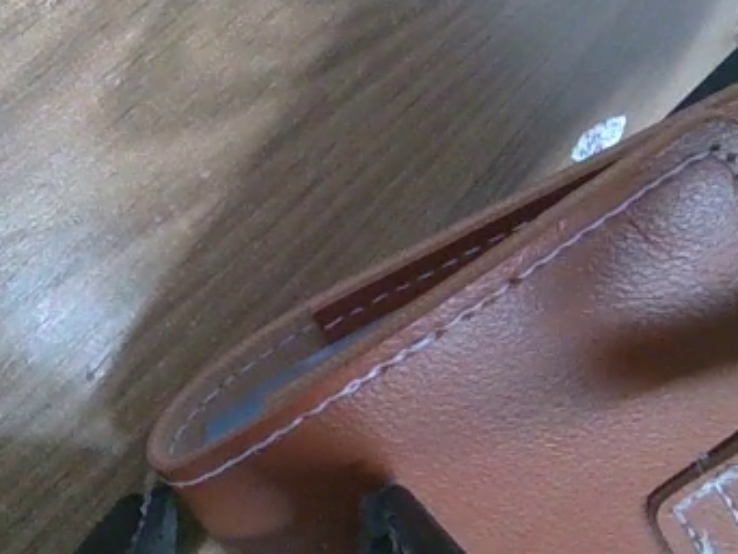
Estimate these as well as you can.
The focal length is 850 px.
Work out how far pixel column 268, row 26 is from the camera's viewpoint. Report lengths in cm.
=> About 10.1 centimeters from the camera.
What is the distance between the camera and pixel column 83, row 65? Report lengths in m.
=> 0.084 meters.
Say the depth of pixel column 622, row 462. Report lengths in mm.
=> Looks like 103 millimeters.
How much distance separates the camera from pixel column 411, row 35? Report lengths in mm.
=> Somewhere near 118 millimeters.
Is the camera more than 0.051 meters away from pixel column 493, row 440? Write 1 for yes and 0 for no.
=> 1
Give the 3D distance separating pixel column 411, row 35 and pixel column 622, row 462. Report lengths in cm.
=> Just about 6.2 centimeters.
